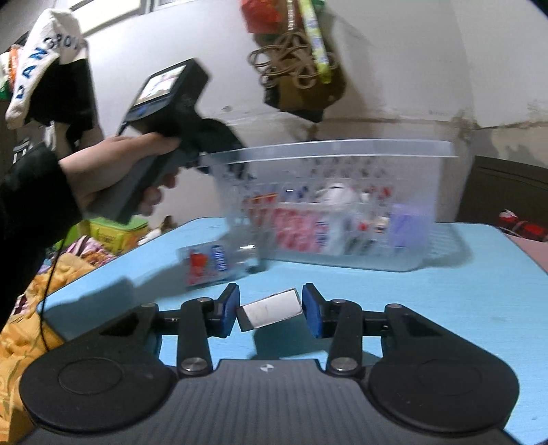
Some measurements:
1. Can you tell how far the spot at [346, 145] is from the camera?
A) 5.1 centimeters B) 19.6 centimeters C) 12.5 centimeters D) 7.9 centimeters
B) 19.6 centimeters
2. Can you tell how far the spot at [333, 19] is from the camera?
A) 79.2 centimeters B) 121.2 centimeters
A) 79.2 centimeters
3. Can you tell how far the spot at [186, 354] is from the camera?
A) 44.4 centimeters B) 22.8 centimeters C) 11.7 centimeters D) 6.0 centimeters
D) 6.0 centimeters
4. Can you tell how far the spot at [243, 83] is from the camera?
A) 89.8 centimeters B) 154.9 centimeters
A) 89.8 centimeters
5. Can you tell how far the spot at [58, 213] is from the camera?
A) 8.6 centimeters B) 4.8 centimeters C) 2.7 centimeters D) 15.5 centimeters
D) 15.5 centimeters
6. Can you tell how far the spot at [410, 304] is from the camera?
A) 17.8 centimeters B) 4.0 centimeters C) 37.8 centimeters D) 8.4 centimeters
A) 17.8 centimeters
